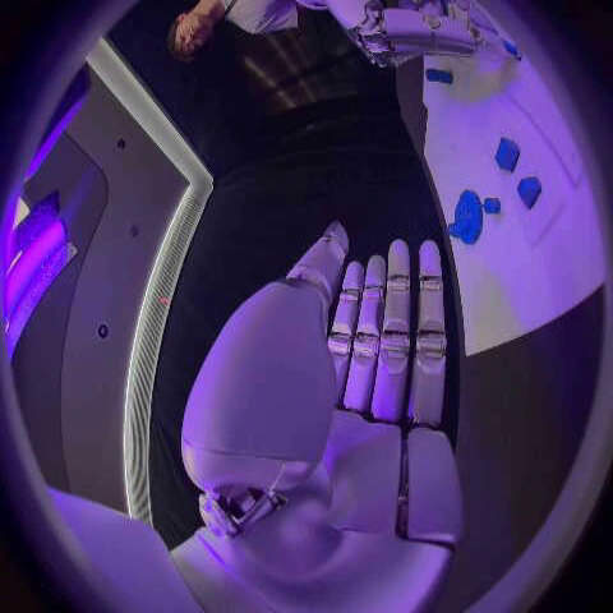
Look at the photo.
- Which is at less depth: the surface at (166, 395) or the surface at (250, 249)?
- The surface at (250, 249)
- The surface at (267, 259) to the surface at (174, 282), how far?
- Approx. 1283 mm
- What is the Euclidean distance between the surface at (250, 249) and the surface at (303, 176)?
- Approx. 497 mm
